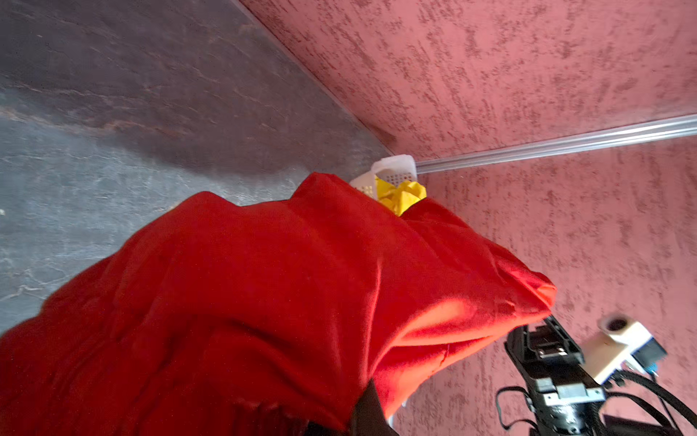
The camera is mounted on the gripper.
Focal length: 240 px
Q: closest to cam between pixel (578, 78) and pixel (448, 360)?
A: Pixel (448, 360).
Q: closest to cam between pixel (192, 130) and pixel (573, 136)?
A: Pixel (192, 130).
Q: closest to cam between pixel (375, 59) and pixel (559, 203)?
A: Pixel (375, 59).
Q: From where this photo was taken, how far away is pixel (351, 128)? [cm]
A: 69.2 centimeters.
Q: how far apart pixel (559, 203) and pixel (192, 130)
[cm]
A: 91.2 centimeters.
